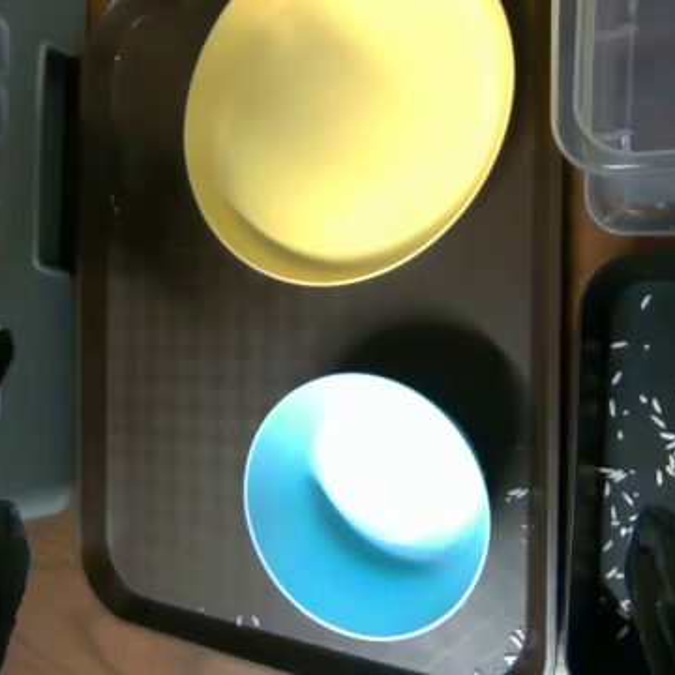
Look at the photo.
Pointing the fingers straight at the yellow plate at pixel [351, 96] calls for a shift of 1.6 centimeters right and 5.2 centimeters up.
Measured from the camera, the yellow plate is 32.6 centimeters away.
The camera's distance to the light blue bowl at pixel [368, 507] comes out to 32.1 centimeters.
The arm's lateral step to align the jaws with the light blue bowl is 2.5 centimeters right.
